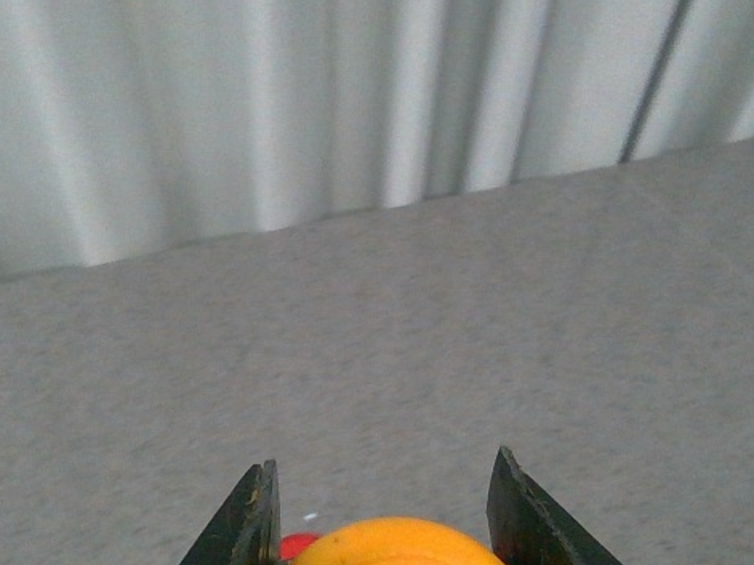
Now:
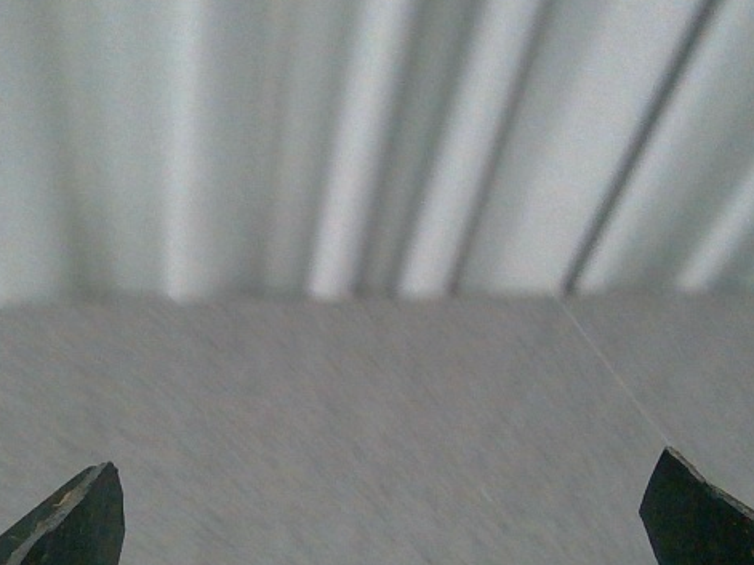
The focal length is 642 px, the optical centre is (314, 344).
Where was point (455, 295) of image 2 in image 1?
[518, 181]
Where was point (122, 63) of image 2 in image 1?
[195, 12]
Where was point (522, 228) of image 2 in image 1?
[575, 103]
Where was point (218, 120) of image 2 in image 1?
[288, 51]
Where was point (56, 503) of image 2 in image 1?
on the gripper
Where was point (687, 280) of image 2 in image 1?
[738, 127]
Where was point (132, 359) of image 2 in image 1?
[246, 287]
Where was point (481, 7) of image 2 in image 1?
out of view
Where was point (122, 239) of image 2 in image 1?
[212, 181]
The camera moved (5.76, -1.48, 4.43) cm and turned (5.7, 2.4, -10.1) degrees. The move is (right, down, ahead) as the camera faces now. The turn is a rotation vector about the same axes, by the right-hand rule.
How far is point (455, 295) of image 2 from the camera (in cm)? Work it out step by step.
Match in image 1: (518, 181)
Lens distortion: small
With the camera's turn undone = (518, 181) rotated by (-5.7, -2.4, 10.1) degrees = (505, 283)
Shift in x = 505 - 455 = 50 px
Pixels from centre = 505 - 314 = 191 px
Depth = (focal length * move right - pixels from centre * move ahead) / shift = (642 * 5.76 - 191 * 4.43) / 50 = (3697.92 - 846.13) / 50 = 2851.79 / 50 = 57.0 cm
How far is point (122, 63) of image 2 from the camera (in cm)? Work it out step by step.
Match in image 1: (195, 12)
Lens distortion: small
With the camera's turn undone = (195, 12) rotated by (-5.7, -2.4, 10.1) degrees = (226, 70)
Shift in x = 226 - 122 = 104 px
Pixels from centre = 226 - 314 = -88 px
Depth = (focal length * move right - pixels from centre * move ahead) / shift = (642 * 5.76 - (-88) * 4.43) / 104 = (3697.92 - (-389.84)) / 104 = 4087.76 / 104 = 39.3 cm
